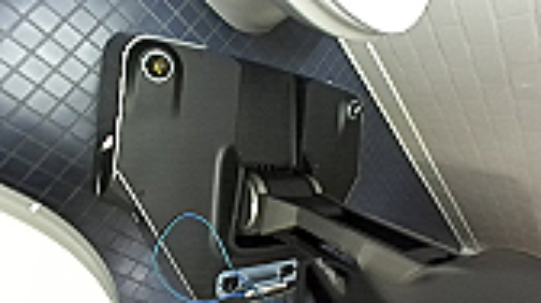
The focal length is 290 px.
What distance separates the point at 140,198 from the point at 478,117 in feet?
3.68

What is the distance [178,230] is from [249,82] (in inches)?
14.59

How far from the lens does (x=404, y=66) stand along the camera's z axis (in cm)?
103.6

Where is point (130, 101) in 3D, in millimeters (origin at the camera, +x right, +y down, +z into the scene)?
(-240, -101, 505)

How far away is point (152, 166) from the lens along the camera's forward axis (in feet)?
1.75

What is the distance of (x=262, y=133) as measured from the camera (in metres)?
0.70

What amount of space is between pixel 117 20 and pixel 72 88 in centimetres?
20.5

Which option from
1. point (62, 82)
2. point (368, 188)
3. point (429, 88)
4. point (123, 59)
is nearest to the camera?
point (123, 59)

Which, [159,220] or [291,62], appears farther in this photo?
[291,62]

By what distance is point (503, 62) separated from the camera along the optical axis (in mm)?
792

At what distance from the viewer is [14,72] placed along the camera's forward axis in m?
0.64

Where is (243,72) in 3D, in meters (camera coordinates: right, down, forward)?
(-0.055, -0.204, 0.680)

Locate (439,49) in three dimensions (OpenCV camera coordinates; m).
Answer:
(0.539, -0.338, 0.889)

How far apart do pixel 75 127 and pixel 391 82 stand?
3.598 ft

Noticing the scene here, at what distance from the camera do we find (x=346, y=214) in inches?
20.79

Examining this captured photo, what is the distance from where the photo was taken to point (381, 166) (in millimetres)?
1448

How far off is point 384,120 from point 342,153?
2.288ft

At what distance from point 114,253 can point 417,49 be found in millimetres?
1129

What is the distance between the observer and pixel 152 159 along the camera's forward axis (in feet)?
1.75

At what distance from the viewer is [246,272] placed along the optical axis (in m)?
0.65

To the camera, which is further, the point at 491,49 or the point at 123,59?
the point at 491,49

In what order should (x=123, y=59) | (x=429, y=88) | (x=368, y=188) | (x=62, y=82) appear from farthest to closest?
(x=368, y=188)
(x=429, y=88)
(x=62, y=82)
(x=123, y=59)

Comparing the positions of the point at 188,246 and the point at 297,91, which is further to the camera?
the point at 297,91
